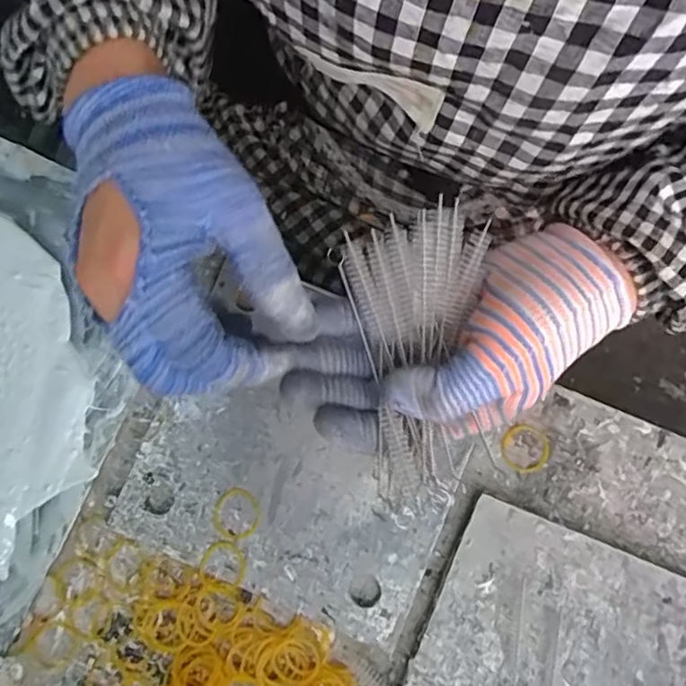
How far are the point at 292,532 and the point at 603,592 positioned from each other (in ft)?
0.620

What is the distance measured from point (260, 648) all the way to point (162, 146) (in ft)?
0.955

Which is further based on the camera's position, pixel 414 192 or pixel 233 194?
pixel 414 192

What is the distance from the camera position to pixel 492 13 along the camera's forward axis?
197 millimetres

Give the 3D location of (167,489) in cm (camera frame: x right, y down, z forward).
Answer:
(-11.1, 9.3, 37.7)

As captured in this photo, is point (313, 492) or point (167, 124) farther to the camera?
point (313, 492)

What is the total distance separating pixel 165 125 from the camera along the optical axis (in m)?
0.246

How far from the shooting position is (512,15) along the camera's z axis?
0.640 ft

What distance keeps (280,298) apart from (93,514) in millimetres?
227

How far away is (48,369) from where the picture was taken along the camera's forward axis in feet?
1.263

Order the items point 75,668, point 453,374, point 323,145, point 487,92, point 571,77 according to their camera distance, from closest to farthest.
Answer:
point 571,77 < point 487,92 < point 453,374 < point 75,668 < point 323,145

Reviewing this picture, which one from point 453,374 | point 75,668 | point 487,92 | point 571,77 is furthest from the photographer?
point 75,668

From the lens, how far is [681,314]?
268mm

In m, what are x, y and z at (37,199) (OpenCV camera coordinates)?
(-0.207, -0.097, 0.404)

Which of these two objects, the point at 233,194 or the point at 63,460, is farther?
the point at 63,460

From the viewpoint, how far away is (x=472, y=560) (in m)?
0.358

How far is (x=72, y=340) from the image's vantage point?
1.278ft

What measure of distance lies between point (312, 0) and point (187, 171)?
8.0 cm

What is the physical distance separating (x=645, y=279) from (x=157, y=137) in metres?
0.220

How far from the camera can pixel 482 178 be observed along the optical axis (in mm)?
311

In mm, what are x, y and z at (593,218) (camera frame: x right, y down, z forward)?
(115, -57, 275)

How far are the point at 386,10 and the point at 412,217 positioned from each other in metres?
0.220

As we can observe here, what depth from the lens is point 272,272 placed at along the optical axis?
25.1cm
